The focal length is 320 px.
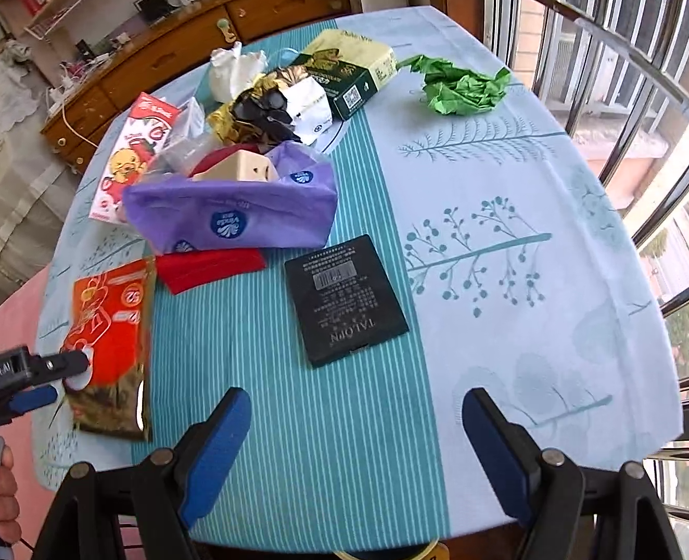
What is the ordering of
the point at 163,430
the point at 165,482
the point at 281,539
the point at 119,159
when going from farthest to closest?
the point at 119,159 > the point at 163,430 > the point at 281,539 > the point at 165,482

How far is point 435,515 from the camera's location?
12.0cm

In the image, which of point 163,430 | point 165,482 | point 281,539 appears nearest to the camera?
point 165,482

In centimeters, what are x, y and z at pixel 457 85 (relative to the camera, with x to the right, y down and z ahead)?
(8.1, -14.6, 19.4)

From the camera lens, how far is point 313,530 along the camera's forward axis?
12.7 cm

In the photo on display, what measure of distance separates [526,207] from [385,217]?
92mm

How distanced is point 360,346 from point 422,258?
0.061 m

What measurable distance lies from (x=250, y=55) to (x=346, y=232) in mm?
248

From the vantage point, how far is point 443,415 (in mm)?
141

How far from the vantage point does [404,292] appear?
0.171 meters

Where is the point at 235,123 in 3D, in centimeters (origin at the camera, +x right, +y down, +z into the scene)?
(-8.2, -11.9, 21.0)

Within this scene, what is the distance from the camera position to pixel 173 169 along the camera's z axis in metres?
0.228

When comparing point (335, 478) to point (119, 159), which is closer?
point (335, 478)

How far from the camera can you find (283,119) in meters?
0.197

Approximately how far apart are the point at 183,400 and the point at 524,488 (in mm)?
187

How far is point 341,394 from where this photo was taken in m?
0.156

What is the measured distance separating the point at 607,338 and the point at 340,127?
241 mm

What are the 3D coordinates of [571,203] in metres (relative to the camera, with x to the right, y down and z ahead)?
(0.152, -0.055, 0.171)

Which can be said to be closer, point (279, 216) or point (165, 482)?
point (165, 482)

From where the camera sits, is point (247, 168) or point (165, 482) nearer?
point (165, 482)

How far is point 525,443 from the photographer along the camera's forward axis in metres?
0.069

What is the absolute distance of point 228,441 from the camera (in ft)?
0.291

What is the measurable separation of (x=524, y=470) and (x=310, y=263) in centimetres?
15.4
